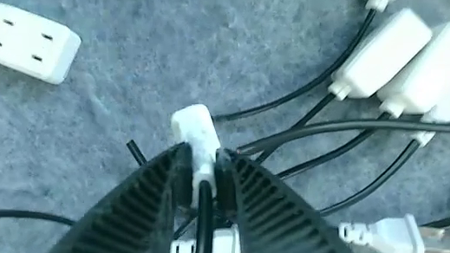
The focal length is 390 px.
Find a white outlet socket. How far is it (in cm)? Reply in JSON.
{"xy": [22, 42], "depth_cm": 20.2}
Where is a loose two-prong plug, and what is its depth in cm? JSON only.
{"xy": [392, 237], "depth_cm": 19.0}
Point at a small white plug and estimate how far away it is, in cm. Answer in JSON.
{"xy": [192, 127], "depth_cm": 14.4}
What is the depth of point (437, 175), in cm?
21.6
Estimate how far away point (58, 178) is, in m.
0.209
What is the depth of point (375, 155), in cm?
21.7
